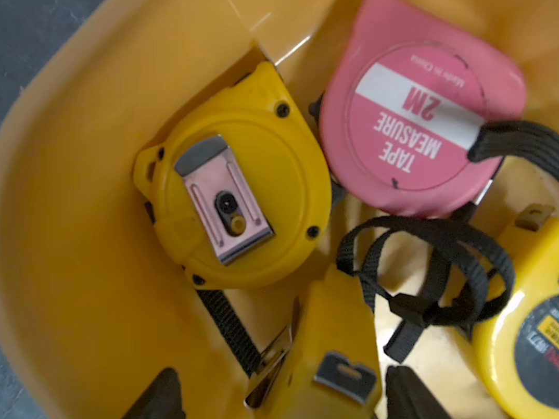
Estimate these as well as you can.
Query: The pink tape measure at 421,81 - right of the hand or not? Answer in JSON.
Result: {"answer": true}
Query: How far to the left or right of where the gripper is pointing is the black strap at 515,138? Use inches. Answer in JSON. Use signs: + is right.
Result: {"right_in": 2.8}
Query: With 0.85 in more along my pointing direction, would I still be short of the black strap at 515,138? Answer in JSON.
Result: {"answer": true}
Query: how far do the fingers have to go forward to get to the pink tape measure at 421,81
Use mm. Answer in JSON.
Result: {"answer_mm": 47}
